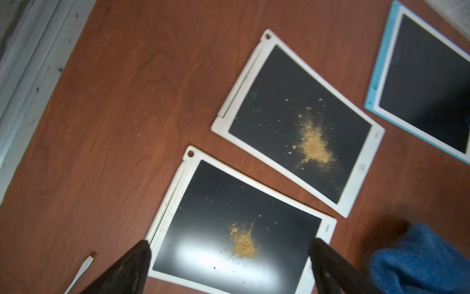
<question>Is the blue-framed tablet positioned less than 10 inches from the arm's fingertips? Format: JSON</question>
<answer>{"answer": false}</answer>
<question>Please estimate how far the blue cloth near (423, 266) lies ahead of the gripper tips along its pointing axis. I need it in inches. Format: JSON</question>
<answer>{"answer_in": 3.0}</answer>
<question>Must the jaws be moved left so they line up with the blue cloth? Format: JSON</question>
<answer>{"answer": false}</answer>
